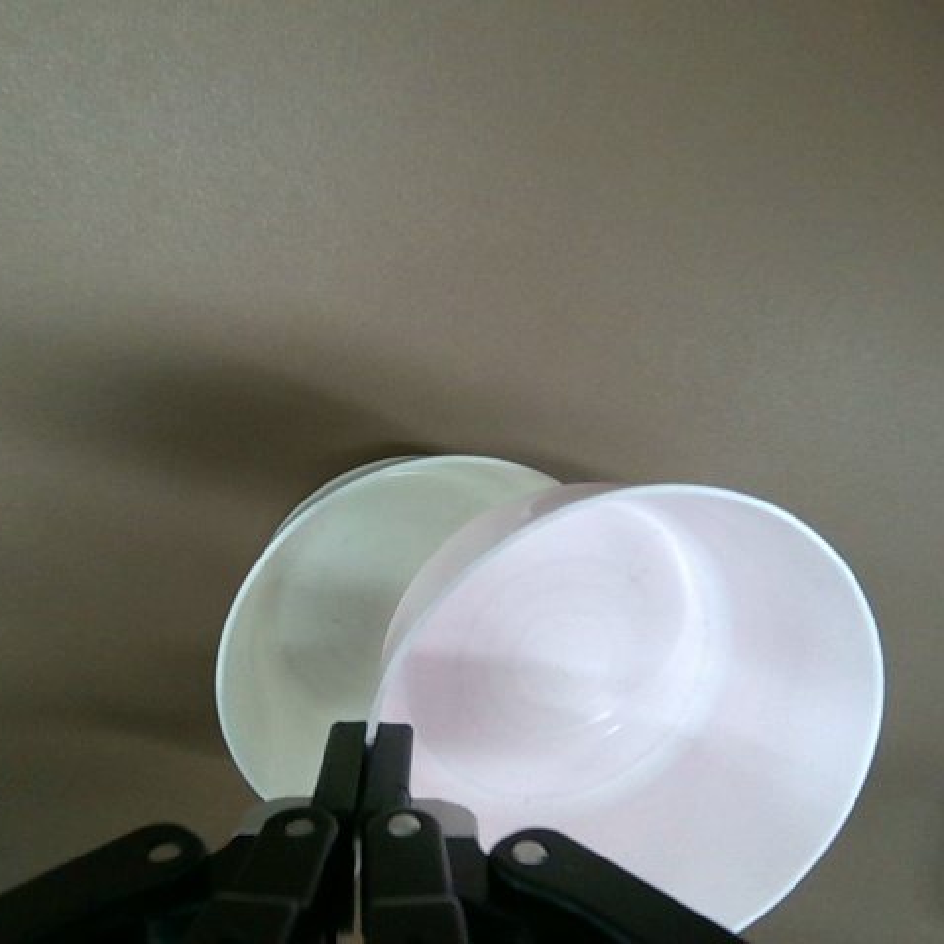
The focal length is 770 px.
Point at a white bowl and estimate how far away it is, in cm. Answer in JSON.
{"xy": [632, 669], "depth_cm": 20.7}
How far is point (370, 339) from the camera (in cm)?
22.4
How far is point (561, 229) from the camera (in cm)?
22.9
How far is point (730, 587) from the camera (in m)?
0.19
